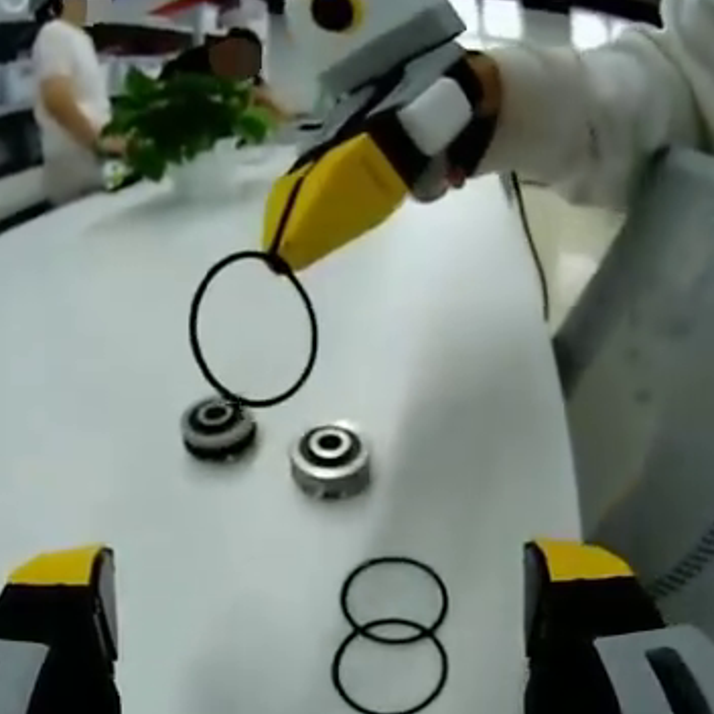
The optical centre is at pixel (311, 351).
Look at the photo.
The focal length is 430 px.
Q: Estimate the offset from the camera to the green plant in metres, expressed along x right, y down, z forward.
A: (-0.266, -0.426, 0.692)
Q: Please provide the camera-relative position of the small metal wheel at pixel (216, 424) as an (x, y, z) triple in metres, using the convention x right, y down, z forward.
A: (-0.053, 0.041, 0.227)
